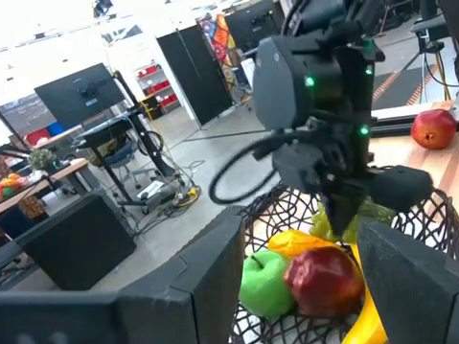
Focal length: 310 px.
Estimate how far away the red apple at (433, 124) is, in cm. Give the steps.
True size ≈ 7.5 cm
Endpoints: (433, 109), (433, 149)
Apparent size = 149 - 109 = 40 px
Depth = focal length * true size / apparent size = 310 * 7.5 / 40 = 58.1 cm
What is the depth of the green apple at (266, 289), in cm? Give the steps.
True size ≈ 8.0 cm
Endpoints: (266, 250), (266, 317)
Apparent size = 317 - 250 = 67 px
Depth = focal length * true size / apparent size = 310 * 8.0 / 67 = 37.0 cm
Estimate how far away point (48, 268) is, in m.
2.242
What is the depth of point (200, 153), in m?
4.379
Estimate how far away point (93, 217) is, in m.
2.459
